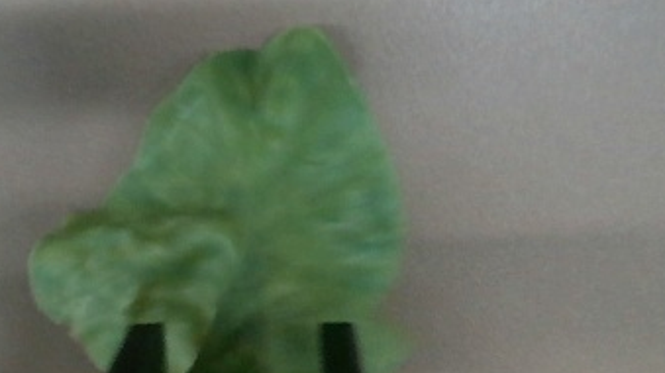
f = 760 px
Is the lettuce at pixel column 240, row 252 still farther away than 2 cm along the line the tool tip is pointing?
nope
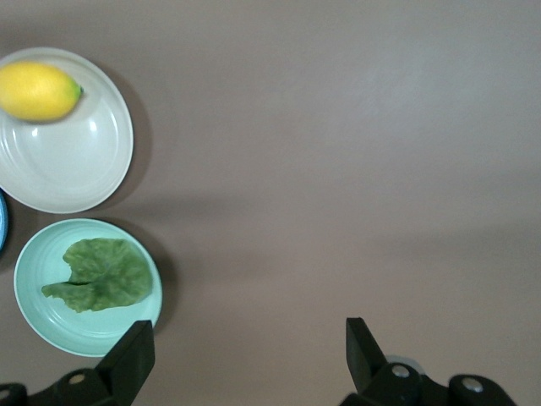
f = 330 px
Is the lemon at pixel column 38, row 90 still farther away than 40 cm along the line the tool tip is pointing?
nope
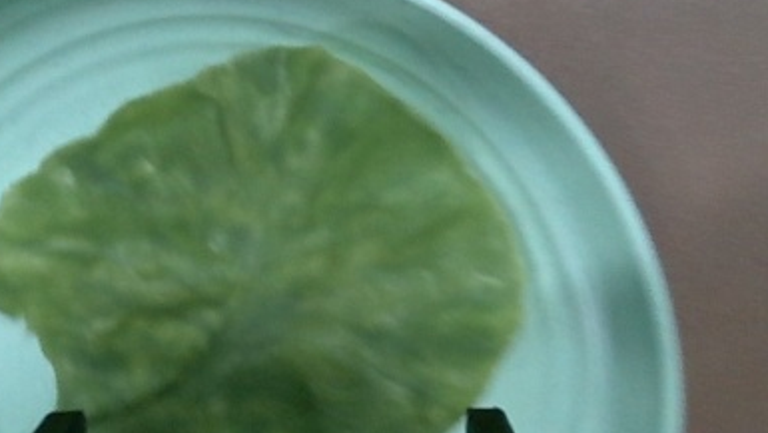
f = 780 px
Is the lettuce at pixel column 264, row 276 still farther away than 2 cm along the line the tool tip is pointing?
nope
